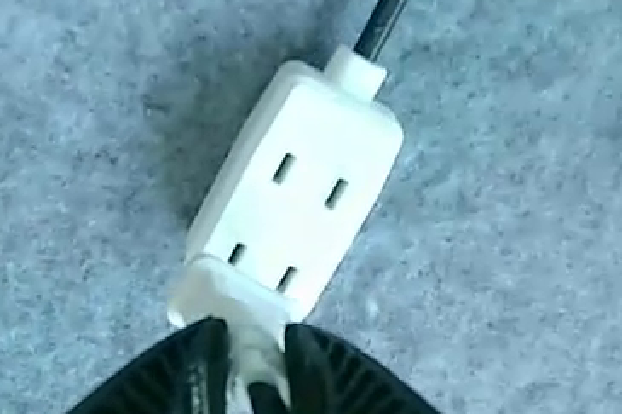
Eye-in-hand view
**Question:** Width across the white outlet socket at (293, 198), please. (Unit: mm)
**Answer:** approx. 29 mm

**Question:** Next: overall length of the white outlet socket at (293, 198). (Unit: mm)
**Answer:** approx. 48 mm

**Question:** Could you figure out which of the white outlet socket at (293, 198) and the grey table at (597, 292) is farther away?
**Answer:** the grey table

